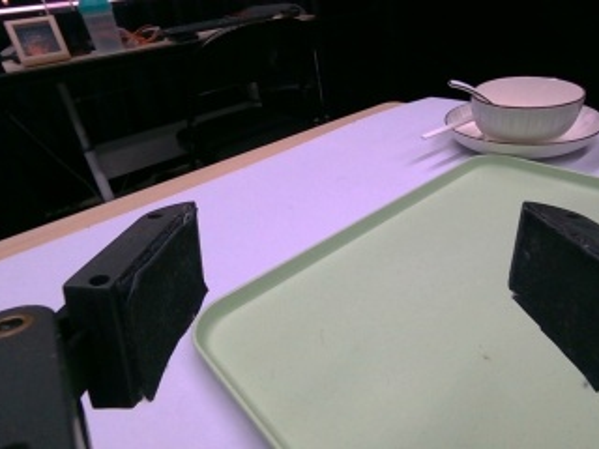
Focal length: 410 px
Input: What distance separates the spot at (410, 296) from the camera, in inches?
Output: 11.1 inches
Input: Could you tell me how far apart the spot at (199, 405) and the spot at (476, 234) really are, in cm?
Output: 24.8 centimeters
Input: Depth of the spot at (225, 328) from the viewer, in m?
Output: 0.282 meters
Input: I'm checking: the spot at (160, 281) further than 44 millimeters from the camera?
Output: yes
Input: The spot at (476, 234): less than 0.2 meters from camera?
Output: no
